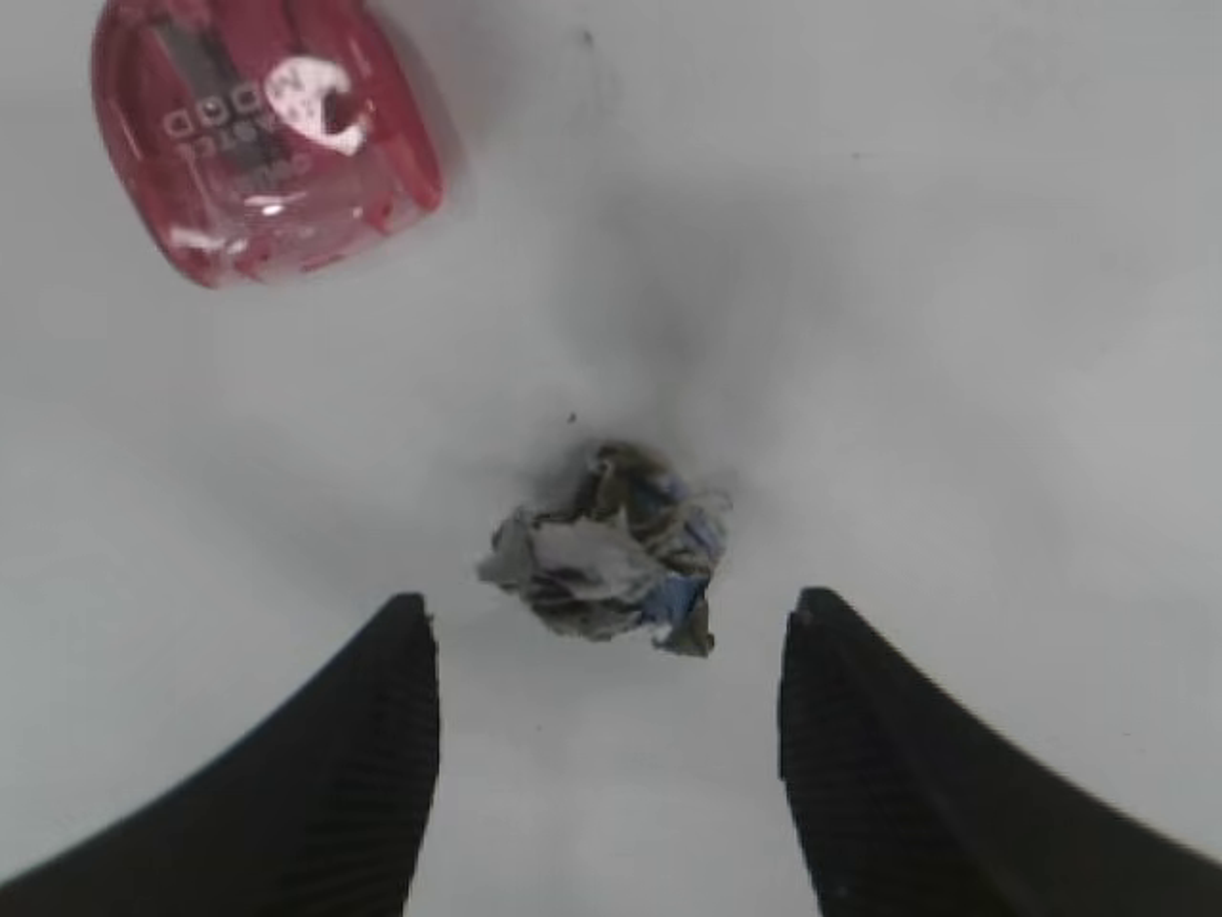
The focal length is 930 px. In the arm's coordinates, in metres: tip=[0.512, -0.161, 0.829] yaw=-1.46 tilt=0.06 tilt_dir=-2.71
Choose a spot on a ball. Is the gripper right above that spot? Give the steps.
Ball: at (608, 558)
Where the gripper would land: (603, 576)
Offset right in the image ≈ 0.000 m
Offset up in the image ≈ 0.004 m
Image right, in the arm's axes = (cos(yaw), sin(yaw)) = (cos(-1.46), sin(-1.46)) = (0.111, -0.994)
Image up, in the arm's axes = (-sin(yaw), cos(yaw)) = (0.994, 0.111)
Move = offset right × image right + offset up × image up = 0.000 × (0.111, -0.994) + 0.004 × (0.994, 0.111) = (0.004, 0.000) m
Goal = tip + move = (0.512, -0.161) + (0.004, 0.000) = (0.516, -0.161) m
Distance to move = √(0.004² + 0.000²) = 0.004 m
Lined up (within 0.02 m)? 0.004 < 0.02, so yes
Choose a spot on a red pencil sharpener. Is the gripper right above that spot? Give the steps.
Red pencil sharpener: at (270, 134)
Where the gripper would land: (603, 576)
Offset right in the image ≈ -0.041 m
Offset up in the image ≈ 0.055 m
Image right, in the arm's axes = (cos(yaw), sin(yaw)) = (cos(-1.46), sin(-1.46)) = (0.111, -0.994)
Image up, in the arm's axes = (-sin(yaw), cos(yaw)) = (0.994, 0.111)
Move = offset right × image right + offset up × image up = -0.041 × (0.111, -0.994) + 0.055 × (0.994, 0.111) = (0.050, 0.047) m
Goal = tip + move = (0.512, -0.161) + (0.050, 0.047) = (0.562, -0.114) m
Distance to move = √(0.050² + 0.047²) = 0.069 m
Lined up (within 0.02 m)? 0.069 ≥ 0.02, so no
